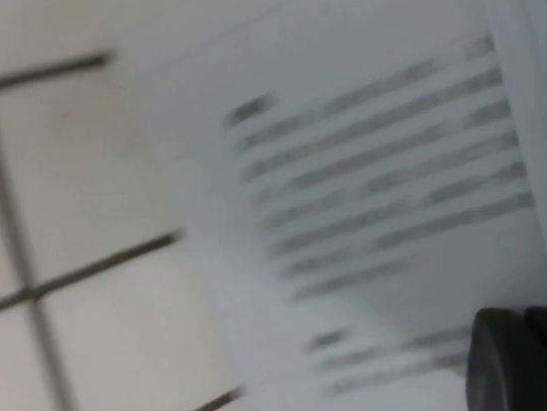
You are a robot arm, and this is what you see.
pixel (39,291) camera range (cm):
14
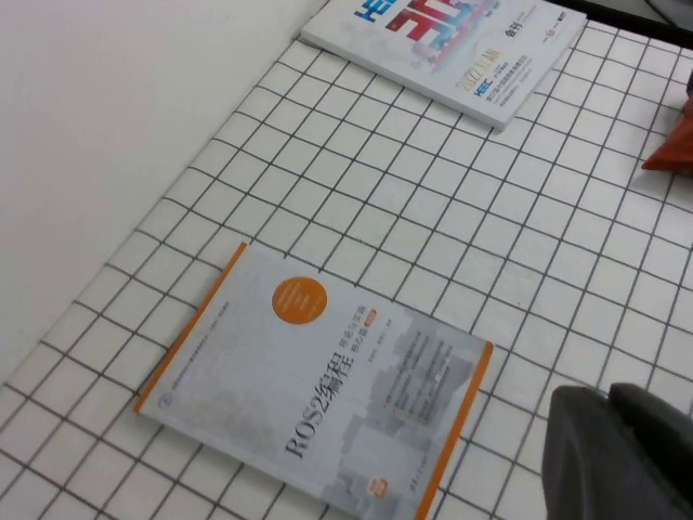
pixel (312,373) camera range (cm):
58
